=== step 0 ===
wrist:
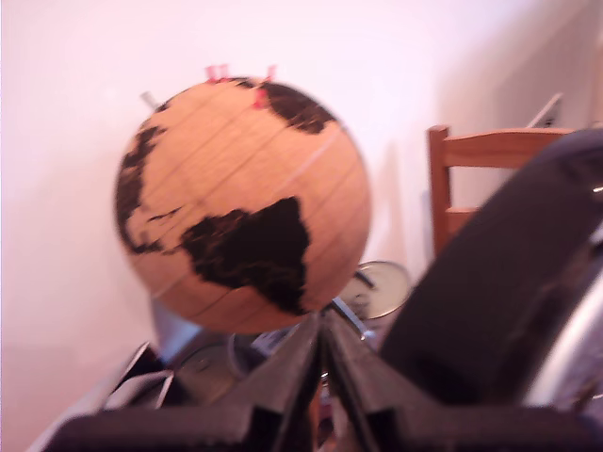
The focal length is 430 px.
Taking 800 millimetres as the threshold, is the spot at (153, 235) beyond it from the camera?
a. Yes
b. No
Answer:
b
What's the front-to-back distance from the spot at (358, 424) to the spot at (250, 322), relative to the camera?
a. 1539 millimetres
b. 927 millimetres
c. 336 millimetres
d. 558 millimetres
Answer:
c
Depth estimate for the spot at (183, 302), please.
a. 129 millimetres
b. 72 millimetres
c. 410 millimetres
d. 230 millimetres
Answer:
c
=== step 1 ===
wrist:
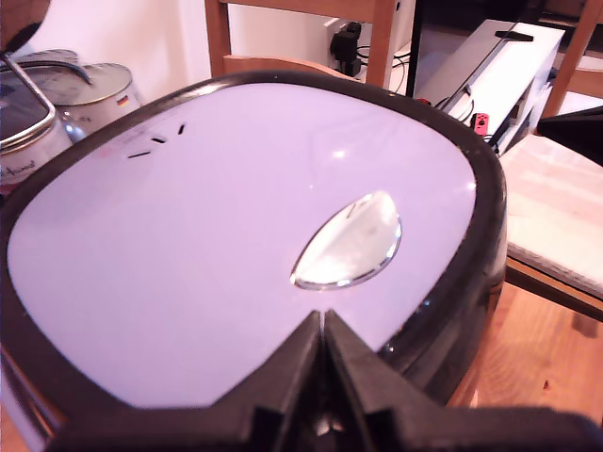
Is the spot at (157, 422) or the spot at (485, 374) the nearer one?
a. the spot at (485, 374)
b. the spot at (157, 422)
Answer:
b
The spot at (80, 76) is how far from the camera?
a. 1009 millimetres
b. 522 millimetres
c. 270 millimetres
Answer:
b
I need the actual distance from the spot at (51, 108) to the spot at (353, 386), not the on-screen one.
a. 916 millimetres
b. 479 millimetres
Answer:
b
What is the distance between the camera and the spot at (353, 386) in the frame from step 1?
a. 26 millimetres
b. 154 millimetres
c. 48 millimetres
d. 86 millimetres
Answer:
d
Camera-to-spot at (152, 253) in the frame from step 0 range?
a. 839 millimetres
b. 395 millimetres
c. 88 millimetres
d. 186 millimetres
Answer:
b
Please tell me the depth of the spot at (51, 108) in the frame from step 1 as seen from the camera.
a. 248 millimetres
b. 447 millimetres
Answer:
b
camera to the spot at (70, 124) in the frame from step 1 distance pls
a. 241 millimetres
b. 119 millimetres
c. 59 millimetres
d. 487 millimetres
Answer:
d
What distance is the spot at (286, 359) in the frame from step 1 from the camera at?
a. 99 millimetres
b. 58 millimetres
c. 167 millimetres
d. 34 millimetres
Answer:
a
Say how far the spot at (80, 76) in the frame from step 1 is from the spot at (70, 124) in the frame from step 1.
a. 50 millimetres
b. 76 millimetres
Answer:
b
